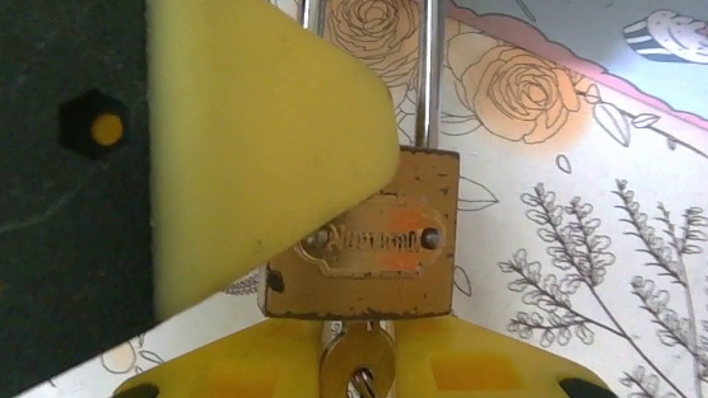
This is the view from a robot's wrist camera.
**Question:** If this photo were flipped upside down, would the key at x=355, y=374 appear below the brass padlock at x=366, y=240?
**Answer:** No

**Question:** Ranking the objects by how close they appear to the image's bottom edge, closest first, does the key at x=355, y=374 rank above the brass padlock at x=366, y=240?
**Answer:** Yes

